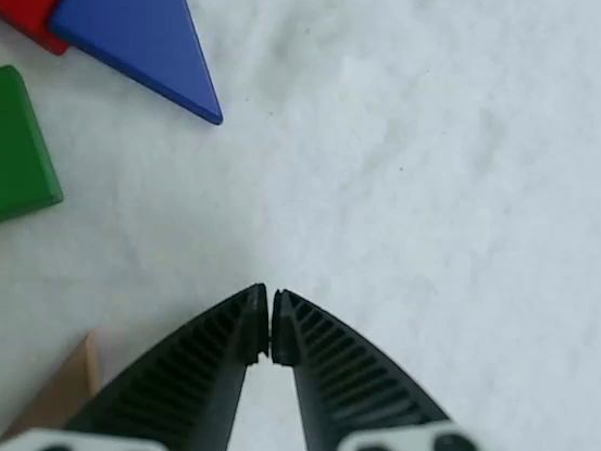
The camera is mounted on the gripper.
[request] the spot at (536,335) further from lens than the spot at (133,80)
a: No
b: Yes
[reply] b
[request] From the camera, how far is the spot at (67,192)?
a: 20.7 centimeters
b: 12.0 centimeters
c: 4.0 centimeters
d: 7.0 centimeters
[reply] b
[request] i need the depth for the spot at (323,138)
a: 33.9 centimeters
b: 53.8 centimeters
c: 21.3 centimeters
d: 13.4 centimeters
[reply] d
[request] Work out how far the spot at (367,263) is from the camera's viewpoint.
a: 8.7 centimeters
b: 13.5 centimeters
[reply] b
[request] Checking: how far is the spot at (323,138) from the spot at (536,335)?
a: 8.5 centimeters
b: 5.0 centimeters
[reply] a
